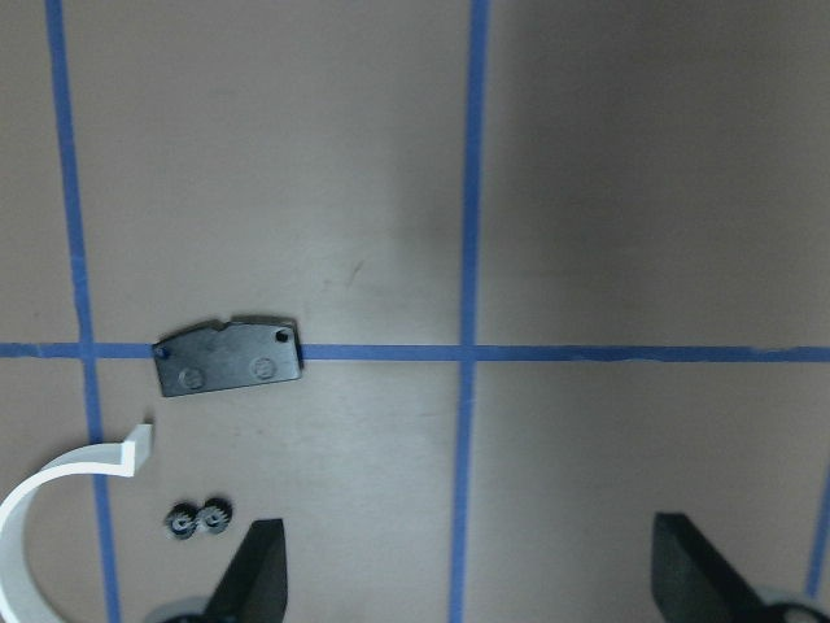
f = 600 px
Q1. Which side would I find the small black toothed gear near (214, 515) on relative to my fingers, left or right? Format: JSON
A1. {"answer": "left"}

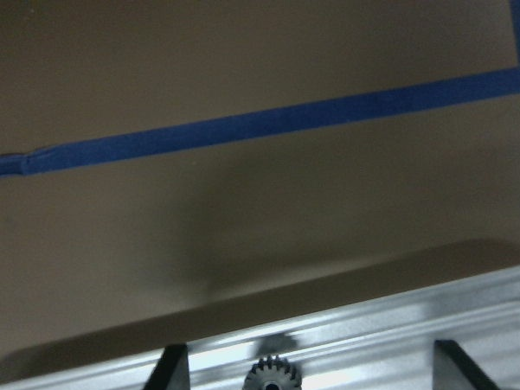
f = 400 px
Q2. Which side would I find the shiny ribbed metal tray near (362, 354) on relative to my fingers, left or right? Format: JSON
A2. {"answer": "right"}

